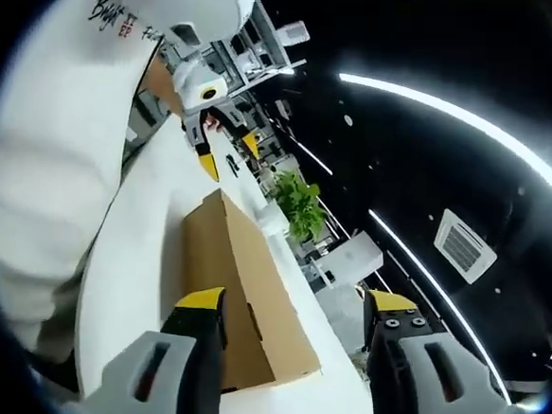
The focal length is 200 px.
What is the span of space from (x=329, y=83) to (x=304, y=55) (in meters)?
0.827

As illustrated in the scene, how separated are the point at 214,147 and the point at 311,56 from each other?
3.249 meters

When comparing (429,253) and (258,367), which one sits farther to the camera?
(429,253)

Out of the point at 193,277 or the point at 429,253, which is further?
the point at 429,253

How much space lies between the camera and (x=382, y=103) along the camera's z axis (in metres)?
2.176

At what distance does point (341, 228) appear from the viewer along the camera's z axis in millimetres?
5560

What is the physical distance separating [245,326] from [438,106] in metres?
2.085

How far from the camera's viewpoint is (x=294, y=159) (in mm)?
5404

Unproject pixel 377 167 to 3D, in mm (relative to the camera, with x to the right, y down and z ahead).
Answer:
(1818, -715, 3214)

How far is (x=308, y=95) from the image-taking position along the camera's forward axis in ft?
12.910

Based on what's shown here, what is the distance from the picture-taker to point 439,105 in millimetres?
1165

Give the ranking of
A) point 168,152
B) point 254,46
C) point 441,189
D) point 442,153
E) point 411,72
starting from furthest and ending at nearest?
point 254,46 → point 441,189 → point 442,153 → point 411,72 → point 168,152

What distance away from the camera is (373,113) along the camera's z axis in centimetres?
247.5

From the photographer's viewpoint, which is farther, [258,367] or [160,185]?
[160,185]

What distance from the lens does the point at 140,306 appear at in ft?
0.473

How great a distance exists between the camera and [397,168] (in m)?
2.670

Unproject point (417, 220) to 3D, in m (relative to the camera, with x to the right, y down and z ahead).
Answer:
(2.369, 0.240, 2.752)

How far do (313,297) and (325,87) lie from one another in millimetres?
3567

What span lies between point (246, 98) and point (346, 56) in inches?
154.70

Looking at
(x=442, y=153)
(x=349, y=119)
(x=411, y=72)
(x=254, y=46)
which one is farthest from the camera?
(x=349, y=119)

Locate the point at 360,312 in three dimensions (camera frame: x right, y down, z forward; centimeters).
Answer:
(51.0, 65.8, 103.2)

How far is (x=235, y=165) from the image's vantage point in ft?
3.877

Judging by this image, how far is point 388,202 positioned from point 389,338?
157.12 inches
